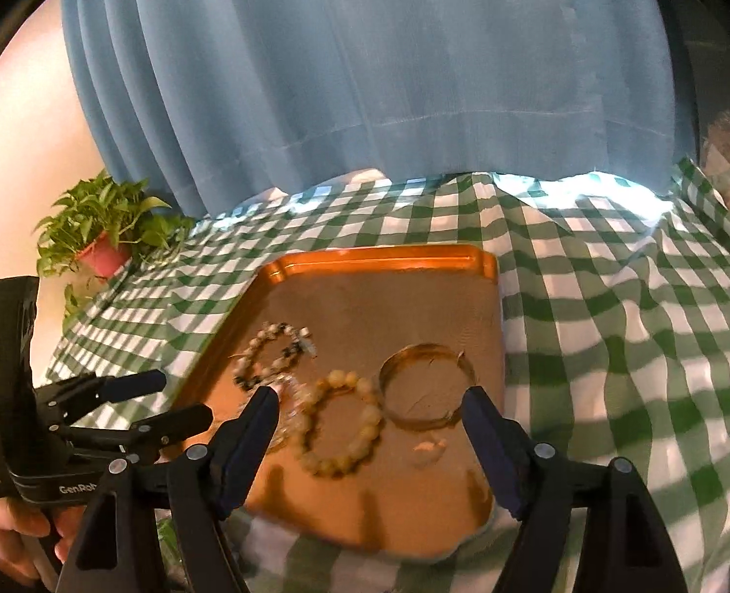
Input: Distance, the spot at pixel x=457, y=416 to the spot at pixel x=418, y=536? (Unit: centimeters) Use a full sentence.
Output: The straight-line distance between the spot at pixel x=457, y=416 and the spot at pixel x=418, y=536 is 7.5 centimeters.
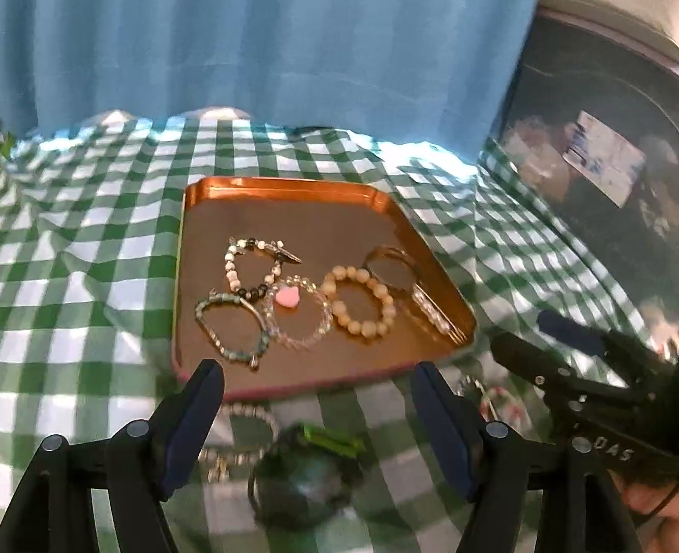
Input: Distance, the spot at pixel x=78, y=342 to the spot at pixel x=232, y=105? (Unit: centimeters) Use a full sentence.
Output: The straight-line distance between the spot at pixel x=78, y=342 and the spot at pixel x=232, y=105 is 47.4 centimeters.
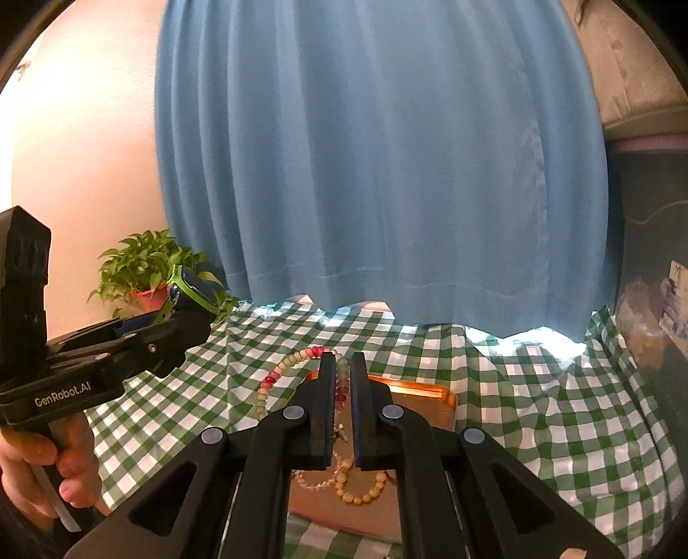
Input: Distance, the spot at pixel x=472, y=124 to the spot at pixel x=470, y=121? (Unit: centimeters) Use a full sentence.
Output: The straight-line distance between the spot at pixel x=472, y=124 and the spot at pixel x=470, y=121 is 0.7 centimeters.
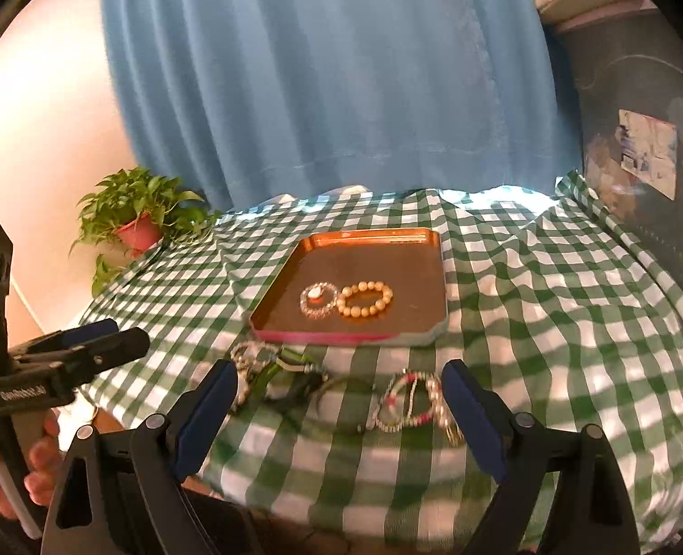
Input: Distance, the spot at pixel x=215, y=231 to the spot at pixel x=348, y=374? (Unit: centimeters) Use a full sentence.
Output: The straight-line distance between the spot at pixel x=215, y=231 and the spot at pixel x=348, y=374 is 62.2 centimeters.
